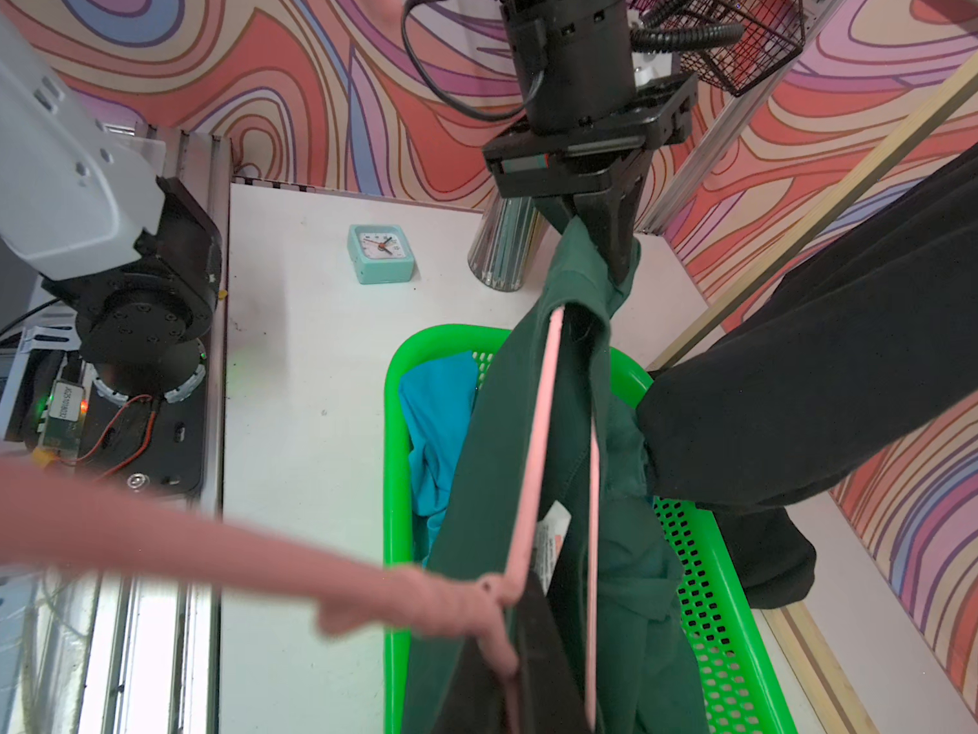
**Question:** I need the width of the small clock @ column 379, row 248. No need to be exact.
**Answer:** Around 7 cm, I'd say.

